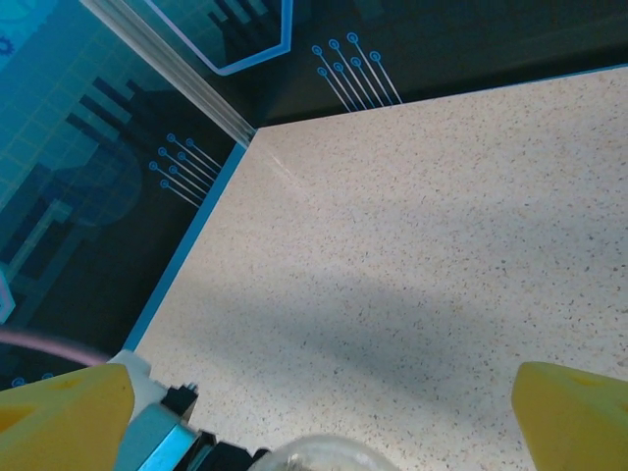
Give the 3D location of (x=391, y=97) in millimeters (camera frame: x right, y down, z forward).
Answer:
(125, -235, 635)

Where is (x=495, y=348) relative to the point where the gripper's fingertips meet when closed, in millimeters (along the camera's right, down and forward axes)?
(167, 68, 264)

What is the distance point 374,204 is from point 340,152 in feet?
0.497

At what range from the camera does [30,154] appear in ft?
2.132

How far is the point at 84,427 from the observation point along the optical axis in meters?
0.076

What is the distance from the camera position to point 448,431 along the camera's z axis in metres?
0.345

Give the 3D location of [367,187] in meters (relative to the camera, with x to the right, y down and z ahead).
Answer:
(0.077, -0.076, 0.568)

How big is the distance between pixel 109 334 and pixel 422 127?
699 mm

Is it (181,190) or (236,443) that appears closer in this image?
(236,443)

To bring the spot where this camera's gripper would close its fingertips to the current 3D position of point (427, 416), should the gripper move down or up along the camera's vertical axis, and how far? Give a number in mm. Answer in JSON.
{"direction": "down", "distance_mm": 134}

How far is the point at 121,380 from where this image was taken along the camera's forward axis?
90 millimetres

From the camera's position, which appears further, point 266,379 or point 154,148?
point 154,148

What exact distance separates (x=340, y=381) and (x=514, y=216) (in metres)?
0.263

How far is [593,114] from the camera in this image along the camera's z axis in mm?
414

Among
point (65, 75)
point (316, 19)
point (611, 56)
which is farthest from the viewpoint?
point (65, 75)

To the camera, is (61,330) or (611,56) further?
(61,330)

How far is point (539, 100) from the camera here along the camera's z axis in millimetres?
463

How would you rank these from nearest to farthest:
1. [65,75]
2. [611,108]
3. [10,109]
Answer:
1. [611,108]
2. [10,109]
3. [65,75]

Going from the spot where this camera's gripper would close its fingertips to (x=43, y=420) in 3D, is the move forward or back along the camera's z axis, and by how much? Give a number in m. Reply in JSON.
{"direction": "back", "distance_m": 0.028}

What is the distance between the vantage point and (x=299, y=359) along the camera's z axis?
0.485 meters

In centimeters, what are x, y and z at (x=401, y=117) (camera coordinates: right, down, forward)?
(13.5, -19.1, 59.9)

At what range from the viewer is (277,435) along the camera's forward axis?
449 millimetres

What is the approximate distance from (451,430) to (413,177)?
31.4cm

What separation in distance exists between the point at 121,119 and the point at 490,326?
735 millimetres

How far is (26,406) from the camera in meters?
0.069

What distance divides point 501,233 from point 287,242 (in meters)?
0.319

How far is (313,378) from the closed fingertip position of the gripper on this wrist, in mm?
389
